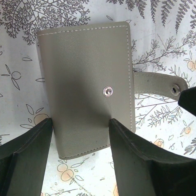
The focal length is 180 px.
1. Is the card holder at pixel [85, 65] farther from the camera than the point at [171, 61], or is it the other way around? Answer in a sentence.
When the card holder at pixel [85, 65] and the point at [171, 61] are compared by camera distance, the farther is the point at [171, 61].
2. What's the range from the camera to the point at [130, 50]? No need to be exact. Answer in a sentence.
The point at [130, 50] is at a depth of 15cm.
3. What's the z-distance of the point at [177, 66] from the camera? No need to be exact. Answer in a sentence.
From where the picture was taken, the point at [177, 66] is about 20cm away.
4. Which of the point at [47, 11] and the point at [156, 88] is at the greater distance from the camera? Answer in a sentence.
Between the point at [156, 88] and the point at [47, 11], the one that lies farther from the camera is the point at [156, 88].
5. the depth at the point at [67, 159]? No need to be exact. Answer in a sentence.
From the lens, the point at [67, 159] is about 15cm away.
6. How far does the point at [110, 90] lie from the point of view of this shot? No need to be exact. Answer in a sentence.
Seen from the camera, the point at [110, 90] lies at a depth of 15cm.
